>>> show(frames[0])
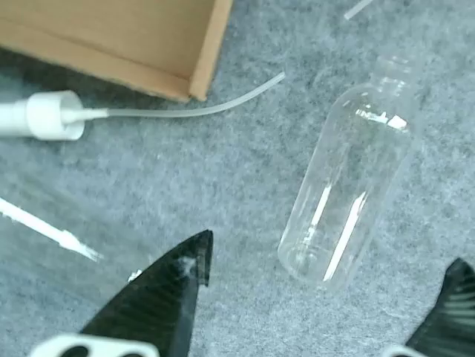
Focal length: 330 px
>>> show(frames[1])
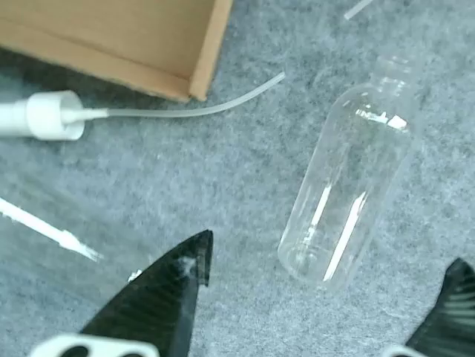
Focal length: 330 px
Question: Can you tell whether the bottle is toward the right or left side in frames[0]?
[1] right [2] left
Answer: 1

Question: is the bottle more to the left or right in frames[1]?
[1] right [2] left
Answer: 1

